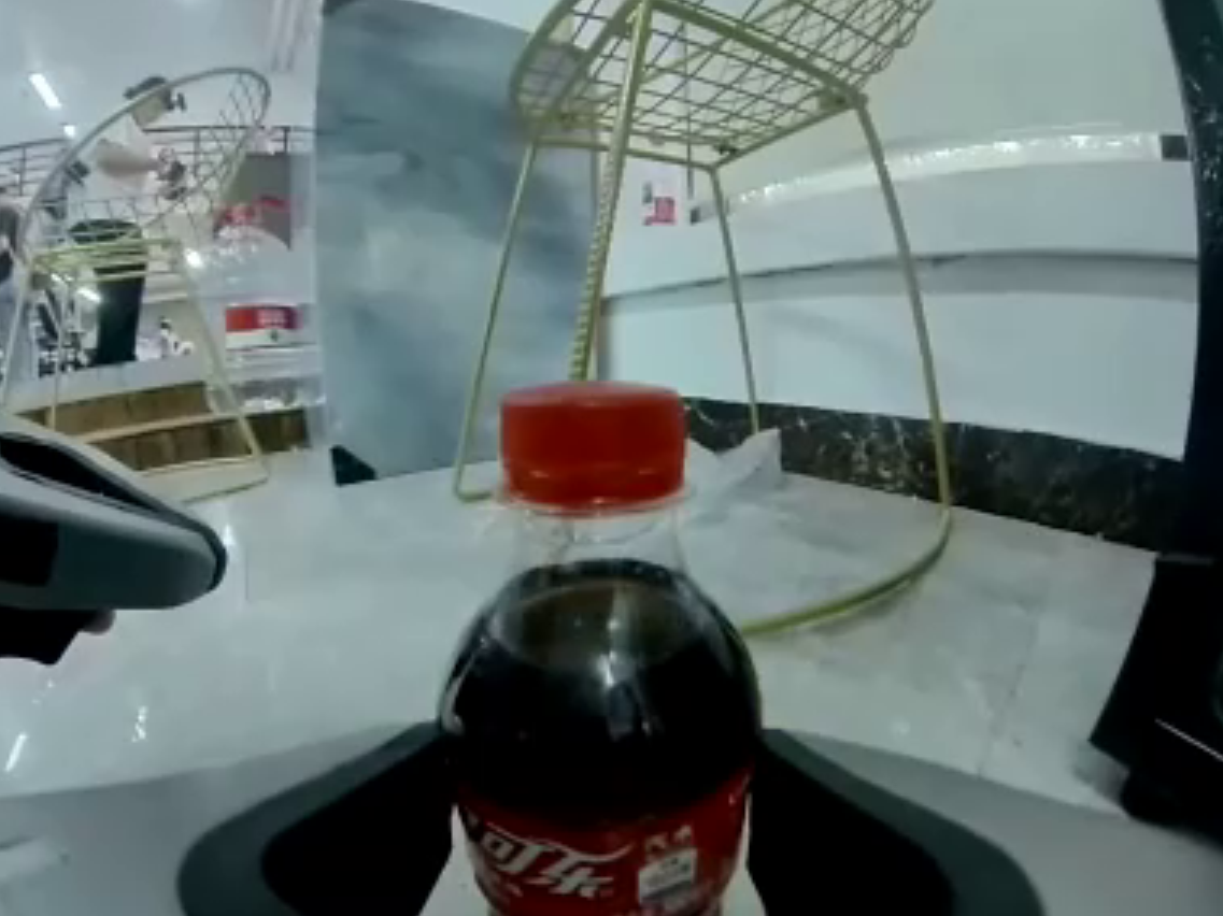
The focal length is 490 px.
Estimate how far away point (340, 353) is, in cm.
67.4
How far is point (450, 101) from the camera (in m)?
0.672
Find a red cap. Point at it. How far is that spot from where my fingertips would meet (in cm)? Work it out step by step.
Where the fingertips would meet: pixel (570, 721), depth ≈ 10.7 cm
Red cap: pixel (572, 443), depth ≈ 7.8 cm
Ahead = object depth − fingertip depth = 7.8 − 10.7 = -2.9 cm
Right of the fingertips ≈ 0.2 cm
Down from the fingertips ≈ -6.1 cm
Straight-line distance = √(ahead² + right² + down²) = √((-2.9)² + 0.2² + (-6.1)²) = 6.8 cm
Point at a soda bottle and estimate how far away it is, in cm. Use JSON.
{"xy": [601, 717], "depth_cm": 7.9}
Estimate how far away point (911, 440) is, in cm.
54.9
